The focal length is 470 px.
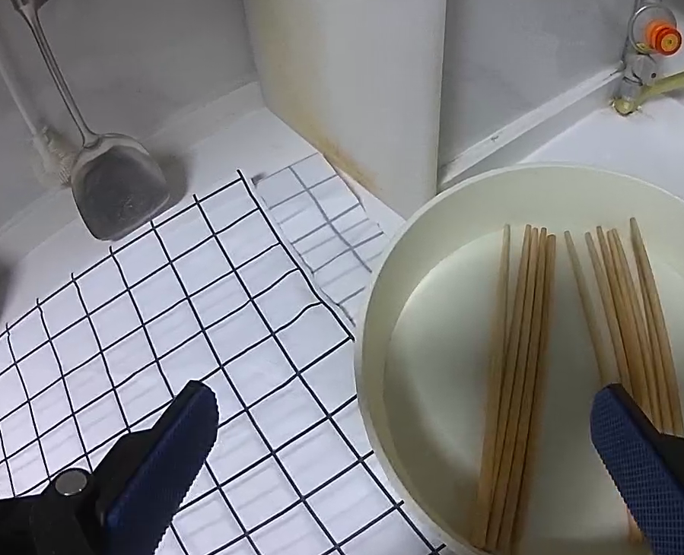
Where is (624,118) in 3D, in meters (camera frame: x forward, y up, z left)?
(0.452, 0.187, -0.328)

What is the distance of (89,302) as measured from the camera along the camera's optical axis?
386mm

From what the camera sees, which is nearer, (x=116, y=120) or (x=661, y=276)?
(x=661, y=276)

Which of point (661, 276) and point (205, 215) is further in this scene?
point (205, 215)

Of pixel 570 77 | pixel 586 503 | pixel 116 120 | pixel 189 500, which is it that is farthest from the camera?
pixel 116 120

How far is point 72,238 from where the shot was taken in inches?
18.14

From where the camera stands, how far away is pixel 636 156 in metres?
0.416

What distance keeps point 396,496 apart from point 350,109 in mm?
298

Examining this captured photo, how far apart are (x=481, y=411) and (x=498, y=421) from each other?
0.042ft

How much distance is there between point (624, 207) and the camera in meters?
0.314

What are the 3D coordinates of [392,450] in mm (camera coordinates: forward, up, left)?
(247, -97, -26)

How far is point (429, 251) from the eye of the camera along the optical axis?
0.324 metres

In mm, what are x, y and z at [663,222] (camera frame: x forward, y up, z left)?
(298, 41, -248)

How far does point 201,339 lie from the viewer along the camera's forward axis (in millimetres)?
362

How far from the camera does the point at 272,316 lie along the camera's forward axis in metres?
0.362

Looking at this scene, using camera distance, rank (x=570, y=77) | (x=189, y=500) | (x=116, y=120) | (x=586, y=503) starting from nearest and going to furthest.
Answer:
(x=586, y=503) → (x=189, y=500) → (x=570, y=77) → (x=116, y=120)

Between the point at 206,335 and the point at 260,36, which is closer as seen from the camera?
the point at 206,335

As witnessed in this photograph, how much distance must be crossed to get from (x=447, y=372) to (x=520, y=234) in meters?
0.128

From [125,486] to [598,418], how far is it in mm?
108

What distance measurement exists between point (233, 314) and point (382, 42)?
23.4 centimetres

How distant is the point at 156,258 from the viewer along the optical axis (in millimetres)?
402

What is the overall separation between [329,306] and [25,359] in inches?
11.73

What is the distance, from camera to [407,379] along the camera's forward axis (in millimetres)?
297
